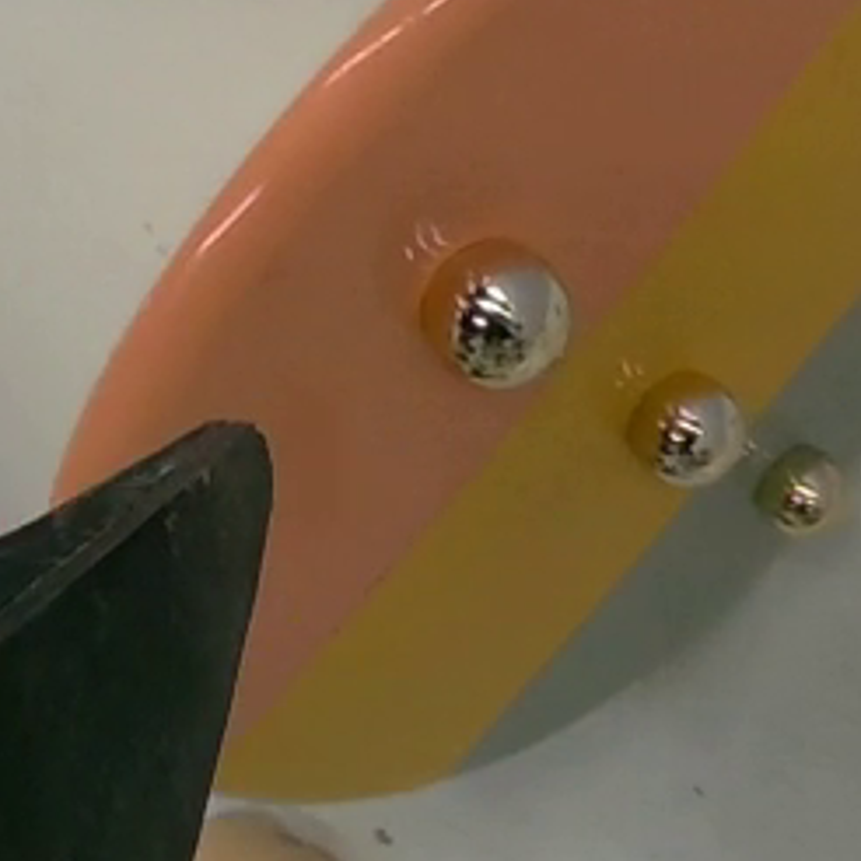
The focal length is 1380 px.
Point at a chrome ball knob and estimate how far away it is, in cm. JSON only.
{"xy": [491, 306], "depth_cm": 21.0}
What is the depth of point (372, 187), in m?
0.193
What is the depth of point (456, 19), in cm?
18.6
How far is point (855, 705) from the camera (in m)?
0.378
